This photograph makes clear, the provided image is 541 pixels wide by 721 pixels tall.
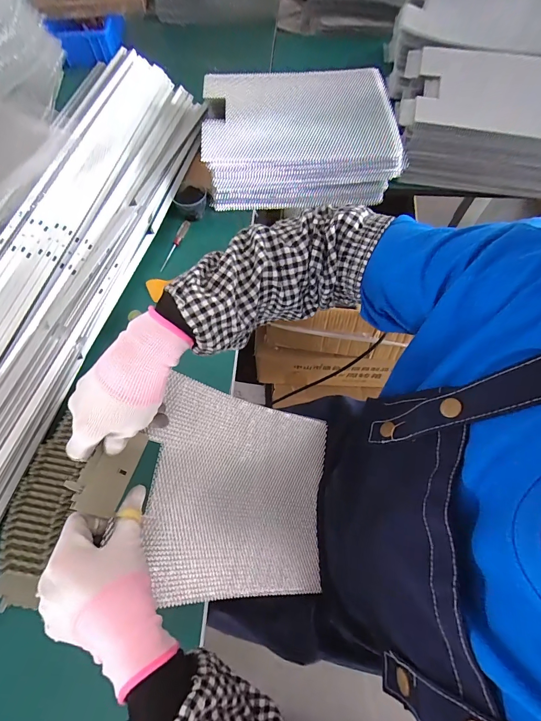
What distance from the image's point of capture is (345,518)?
1.536ft

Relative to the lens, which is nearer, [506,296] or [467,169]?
[506,296]

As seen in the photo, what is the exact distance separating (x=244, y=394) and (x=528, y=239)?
98.9 cm

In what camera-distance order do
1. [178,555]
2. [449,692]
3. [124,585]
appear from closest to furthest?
[449,692] < [124,585] < [178,555]

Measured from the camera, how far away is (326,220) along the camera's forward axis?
1.100 ft

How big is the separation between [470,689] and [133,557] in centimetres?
26.2

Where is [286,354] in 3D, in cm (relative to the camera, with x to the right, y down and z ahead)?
(4.0, -1.5, 82.1)

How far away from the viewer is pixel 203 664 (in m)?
0.270

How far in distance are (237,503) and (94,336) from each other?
323 mm

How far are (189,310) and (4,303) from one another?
0.360 m

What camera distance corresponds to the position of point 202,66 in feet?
3.037

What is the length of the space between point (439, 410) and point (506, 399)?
0.162ft

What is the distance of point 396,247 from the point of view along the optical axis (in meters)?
0.293

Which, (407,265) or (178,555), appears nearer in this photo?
(407,265)

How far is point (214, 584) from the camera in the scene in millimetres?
407

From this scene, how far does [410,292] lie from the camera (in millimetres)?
292

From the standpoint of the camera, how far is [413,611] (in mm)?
241

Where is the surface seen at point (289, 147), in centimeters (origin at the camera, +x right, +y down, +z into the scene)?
(3.1, -35.7, 55.9)

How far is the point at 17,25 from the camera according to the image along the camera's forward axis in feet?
2.209

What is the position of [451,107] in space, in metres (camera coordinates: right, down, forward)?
(0.403, -0.563, 0.743)

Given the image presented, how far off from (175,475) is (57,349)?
0.816 feet

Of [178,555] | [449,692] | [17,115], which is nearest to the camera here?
[449,692]

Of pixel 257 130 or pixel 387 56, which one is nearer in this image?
pixel 257 130
